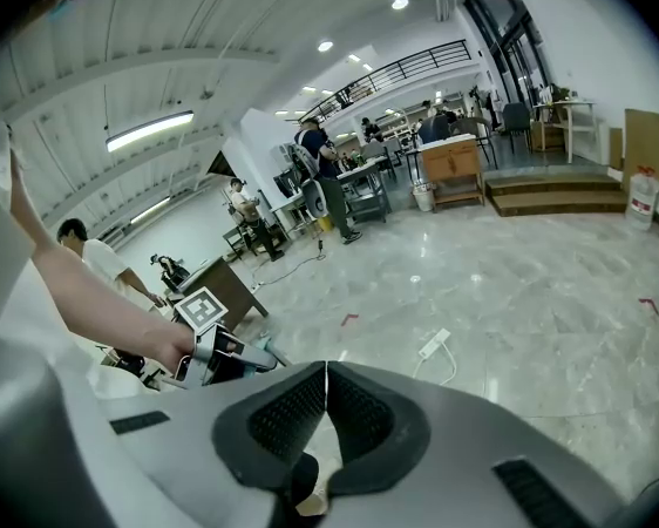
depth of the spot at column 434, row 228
164.0 cm from the camera.

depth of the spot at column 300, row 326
134.8 cm from the camera.

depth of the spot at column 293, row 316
150.4 cm from the camera.

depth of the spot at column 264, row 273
269.2 cm from the camera.

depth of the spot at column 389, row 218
229.4 cm from the camera.

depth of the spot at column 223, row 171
424.3 cm from the camera.

